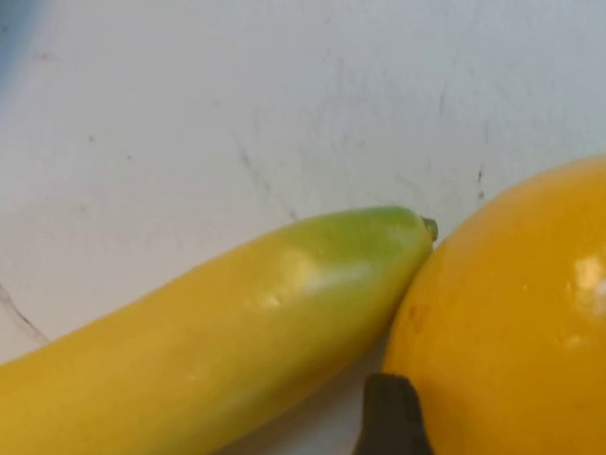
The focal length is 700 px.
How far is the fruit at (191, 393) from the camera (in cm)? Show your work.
True size ≈ 3.3 cm
Endpoints: (146, 297), (218, 448)
Size in pixels = √((218 - 146)² + (448 - 297)²) = 167 px
Distance = focal length × true size / size in pixels = 700 × 3.3 / 167 = 13.8 cm
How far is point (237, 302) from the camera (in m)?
0.126
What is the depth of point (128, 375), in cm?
12.8
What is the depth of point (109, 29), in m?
0.156
